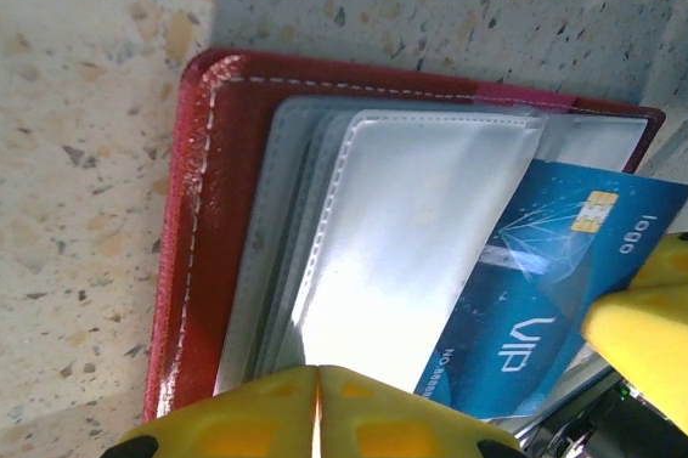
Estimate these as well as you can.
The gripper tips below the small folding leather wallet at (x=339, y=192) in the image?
yes
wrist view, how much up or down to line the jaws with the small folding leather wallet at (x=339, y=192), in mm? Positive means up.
43
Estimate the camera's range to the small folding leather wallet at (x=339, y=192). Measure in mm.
72
